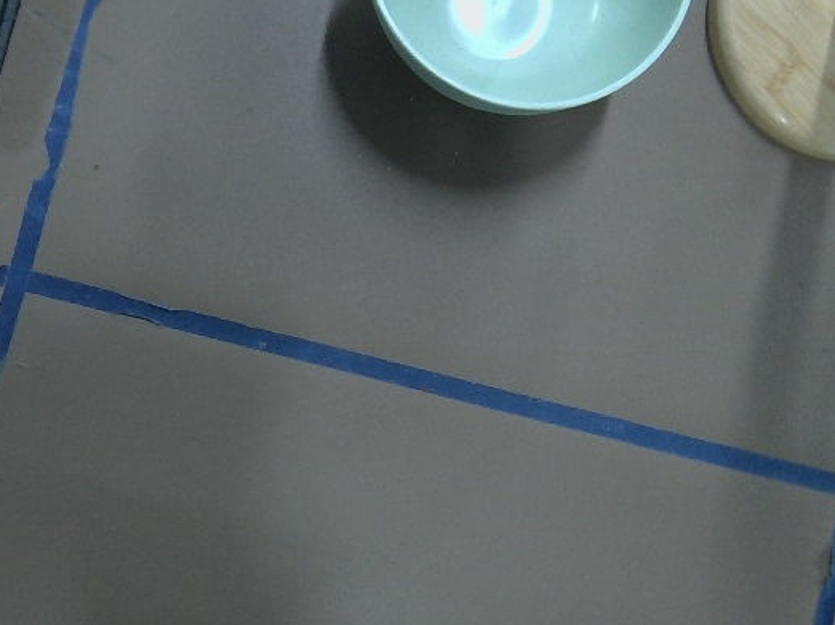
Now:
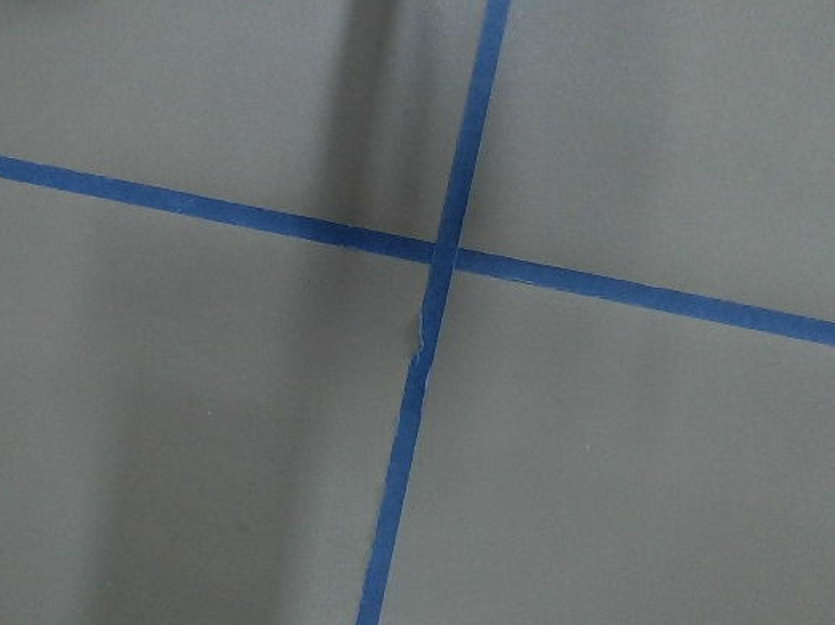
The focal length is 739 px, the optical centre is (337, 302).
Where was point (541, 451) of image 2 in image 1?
out of view
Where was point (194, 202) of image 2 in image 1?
[625, 427]
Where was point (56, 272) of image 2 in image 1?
[486, 491]
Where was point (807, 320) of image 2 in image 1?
out of view
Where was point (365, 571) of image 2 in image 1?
out of view
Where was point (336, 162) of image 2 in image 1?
[761, 394]
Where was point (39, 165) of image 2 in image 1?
[472, 382]
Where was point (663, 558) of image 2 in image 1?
out of view
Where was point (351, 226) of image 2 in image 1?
[773, 456]
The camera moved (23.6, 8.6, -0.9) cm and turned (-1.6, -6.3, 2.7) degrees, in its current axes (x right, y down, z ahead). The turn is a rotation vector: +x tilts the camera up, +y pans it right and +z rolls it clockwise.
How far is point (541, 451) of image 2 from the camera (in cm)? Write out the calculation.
Match in image 1: out of view, so can't triangulate
Depth: about 32.5 cm
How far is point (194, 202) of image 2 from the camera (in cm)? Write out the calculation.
Match in image 1: (625, 427)
Lens distortion: small
Without the rotation = (625, 427) rotated by (1.6, 6.3, -2.7) degrees = (727, 395)
Disparity in x = 727 - 194 = 533 px
Pixels from centre = 727 - 337 = 390 px
Depth = (focal length * move right - pixels from centre * move ahead) / disparity = (739 * 23.6 - 390 * (-0.9)) / 533 = (17440.4 - (-351)) / 533 = 17791.4 / 533 = 33.4 cm
